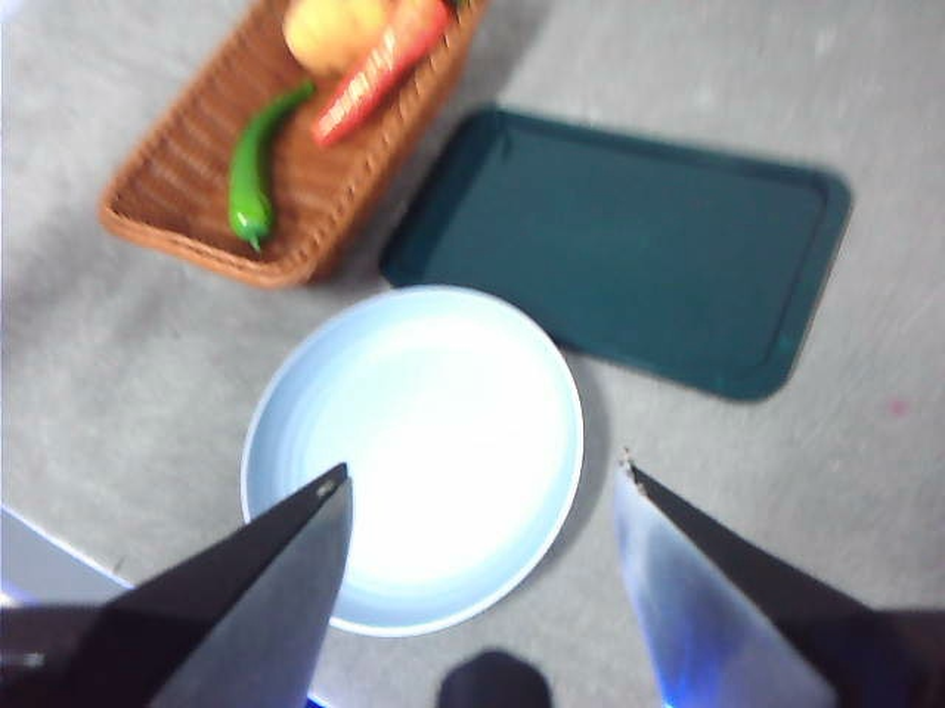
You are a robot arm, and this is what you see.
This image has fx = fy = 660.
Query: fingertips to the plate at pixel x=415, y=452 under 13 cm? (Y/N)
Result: N
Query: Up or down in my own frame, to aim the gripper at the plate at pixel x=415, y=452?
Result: down
